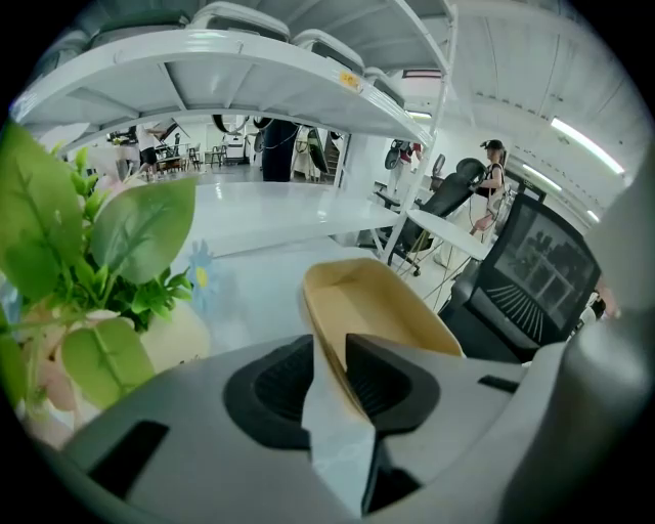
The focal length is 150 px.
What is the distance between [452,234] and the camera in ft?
1.817

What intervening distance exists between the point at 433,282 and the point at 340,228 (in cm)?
152.4

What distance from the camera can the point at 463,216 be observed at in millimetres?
1236

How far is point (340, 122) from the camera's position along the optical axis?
62.0 centimetres

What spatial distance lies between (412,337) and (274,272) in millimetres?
192

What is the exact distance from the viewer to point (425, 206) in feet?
2.995

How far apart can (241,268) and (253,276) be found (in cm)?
2.5

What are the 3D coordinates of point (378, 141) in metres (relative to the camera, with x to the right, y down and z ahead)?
(0.353, -0.843, 0.906)

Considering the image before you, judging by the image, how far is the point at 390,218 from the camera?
2.304 feet

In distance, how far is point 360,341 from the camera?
9.4cm

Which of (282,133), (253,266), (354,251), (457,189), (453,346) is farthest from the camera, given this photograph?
(282,133)

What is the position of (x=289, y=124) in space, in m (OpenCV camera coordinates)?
(-0.278, -0.973, 0.871)

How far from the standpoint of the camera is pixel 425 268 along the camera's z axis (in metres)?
1.692

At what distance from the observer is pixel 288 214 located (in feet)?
1.506

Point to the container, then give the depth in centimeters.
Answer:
[380,317], 16.6 centimeters

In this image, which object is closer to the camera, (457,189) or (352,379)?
(352,379)

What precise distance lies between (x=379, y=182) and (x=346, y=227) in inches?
186.49

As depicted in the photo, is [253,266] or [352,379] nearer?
[352,379]
